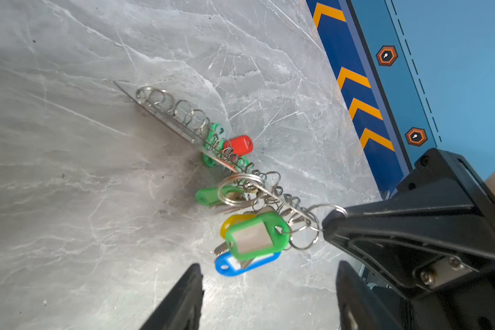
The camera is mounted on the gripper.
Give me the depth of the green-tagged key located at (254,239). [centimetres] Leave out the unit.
14.5
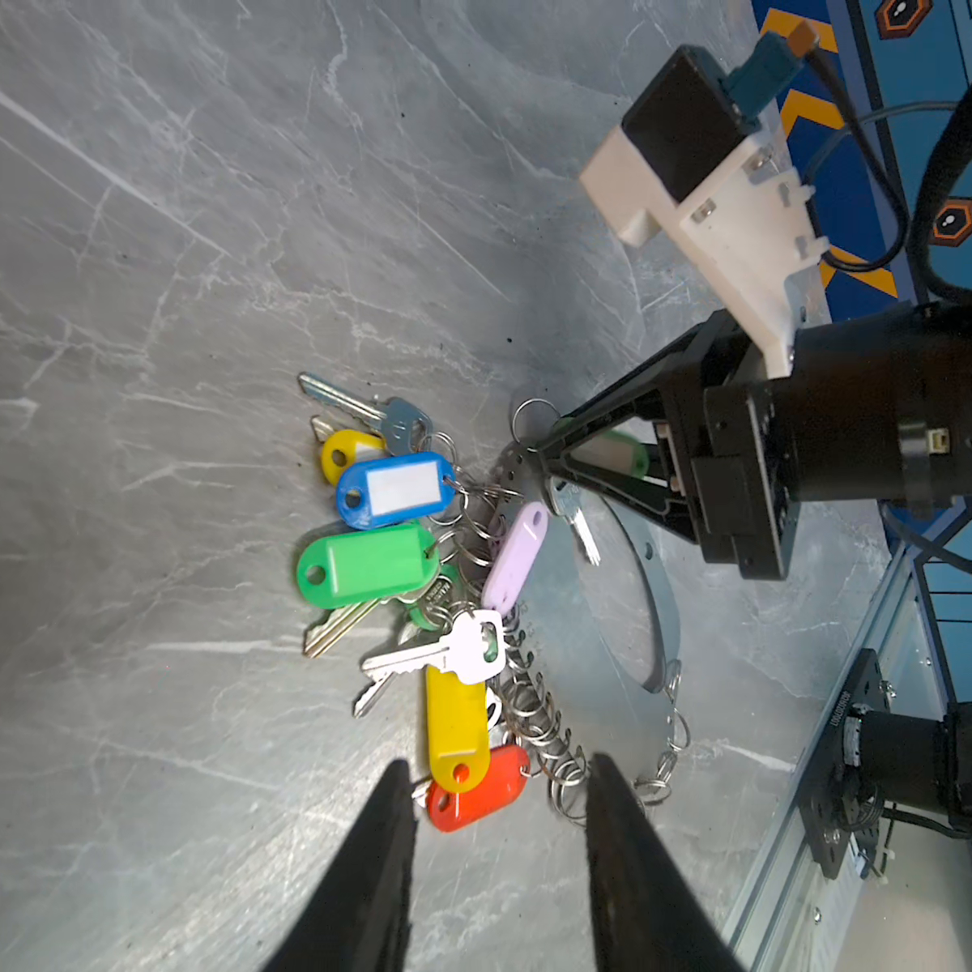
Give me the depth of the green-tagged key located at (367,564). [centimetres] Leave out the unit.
18.2
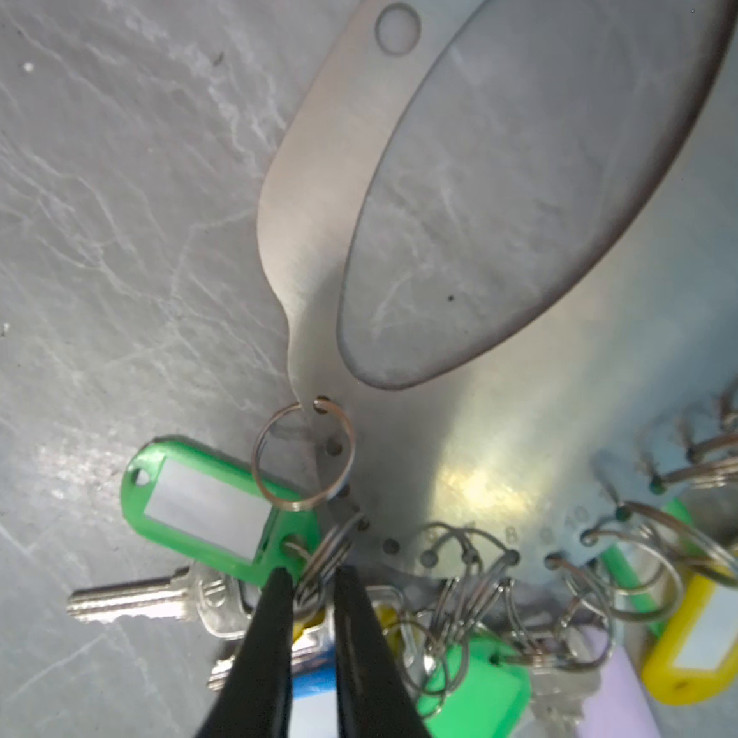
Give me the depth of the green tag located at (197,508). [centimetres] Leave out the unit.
10.2
